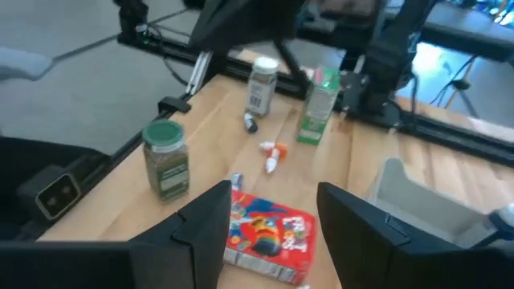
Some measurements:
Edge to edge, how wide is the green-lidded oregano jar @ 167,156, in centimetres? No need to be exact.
Something like 5 centimetres.

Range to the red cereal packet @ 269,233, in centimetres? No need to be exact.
29 centimetres from the camera.

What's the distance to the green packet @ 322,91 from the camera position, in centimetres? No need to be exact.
It's 41 centimetres away.

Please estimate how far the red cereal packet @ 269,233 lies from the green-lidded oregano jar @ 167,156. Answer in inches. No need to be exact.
Somewhere around 6 inches.

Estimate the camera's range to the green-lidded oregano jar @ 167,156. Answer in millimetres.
I'd say 293 millimetres.

